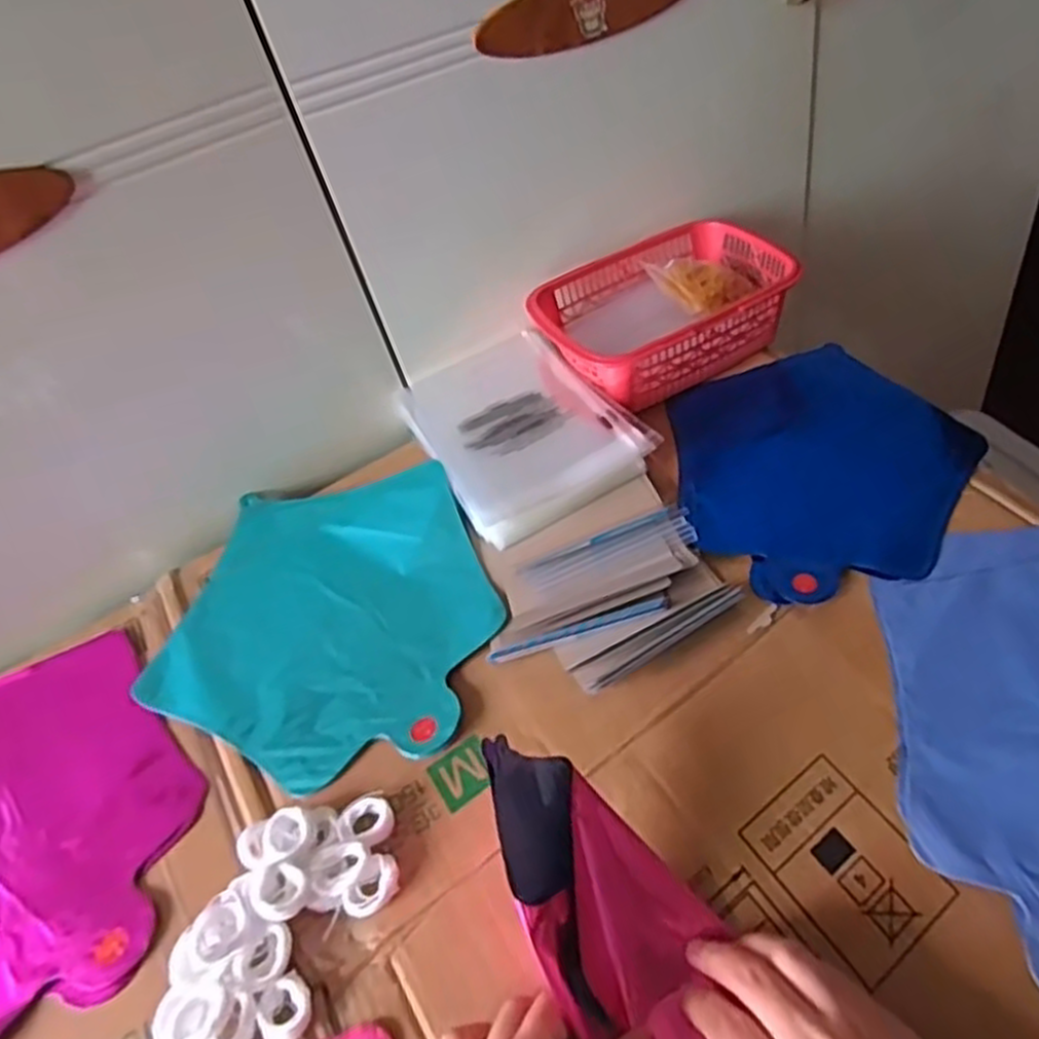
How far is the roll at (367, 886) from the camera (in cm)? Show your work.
Endpoints: (393, 856), (353, 918)
Physical size ≈ 3.8 cm
Size in the image = √((393 − 353)² + (918 − 856)²) = 74 px
Focal length ≈ 800 px
Depth = focal length × physical size ÷ size in the image = 800 × 3.8 ÷ 74 = 41.1 cm
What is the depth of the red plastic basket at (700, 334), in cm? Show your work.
Endpoints: (566, 361), (791, 254)
Physical size ≈ 21.9 cm
Size in the image = √((791 − 566)² + (361 − 254)²) = 249 px
Depth = focal length × physical size ÷ size in the image = 800 × 21.9 ÷ 249 = 70.4 cm
